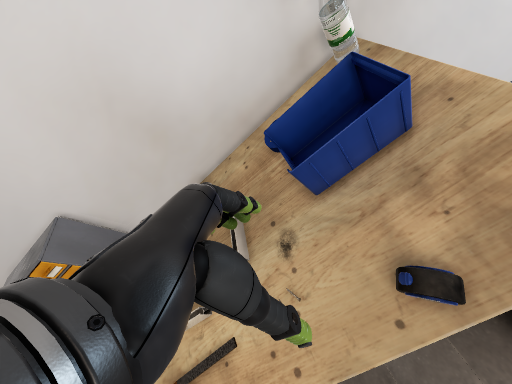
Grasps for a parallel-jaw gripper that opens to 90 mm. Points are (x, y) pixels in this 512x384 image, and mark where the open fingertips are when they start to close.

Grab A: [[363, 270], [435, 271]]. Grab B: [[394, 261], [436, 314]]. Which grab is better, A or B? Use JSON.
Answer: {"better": "B", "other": "finger_hits_object"}

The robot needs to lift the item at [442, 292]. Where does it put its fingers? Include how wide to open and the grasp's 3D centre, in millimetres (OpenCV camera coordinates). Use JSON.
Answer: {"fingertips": [[425, 260], [431, 310]], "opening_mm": 61, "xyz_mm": [229, 123, 274]}

